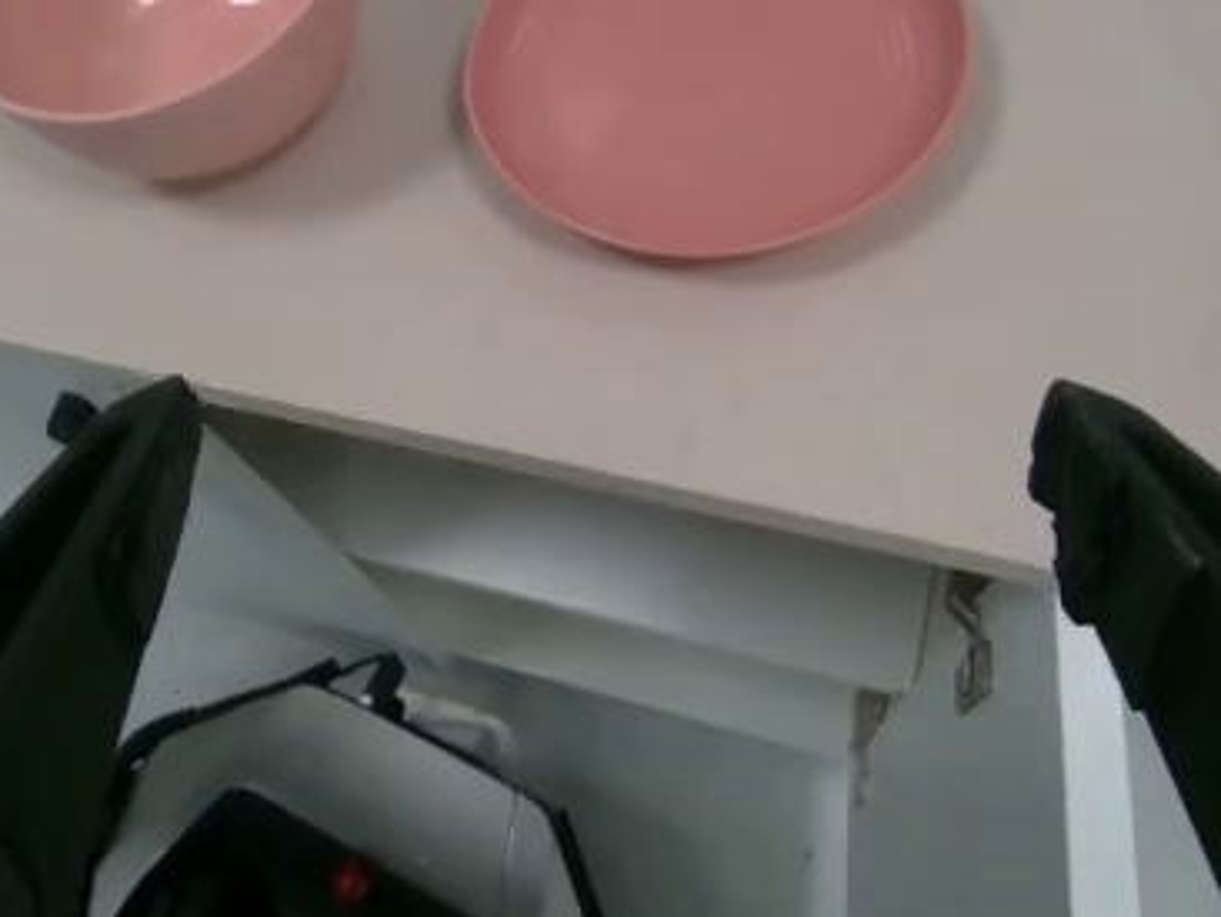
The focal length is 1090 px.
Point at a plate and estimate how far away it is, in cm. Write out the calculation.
Pixel: (715, 58)
Endpoints: (473, 126), (965, 3)
Apparent size = sqrt((965 - 473)^2 + (126 - 3)^2) = 507 px
Real size ≈ 16.8 cm
Depth = focal length * real size / apparent size = 1090 * 16.8 / 507 = 36.1 cm
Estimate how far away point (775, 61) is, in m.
0.389
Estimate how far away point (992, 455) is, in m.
0.315
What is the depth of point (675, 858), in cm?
99.8
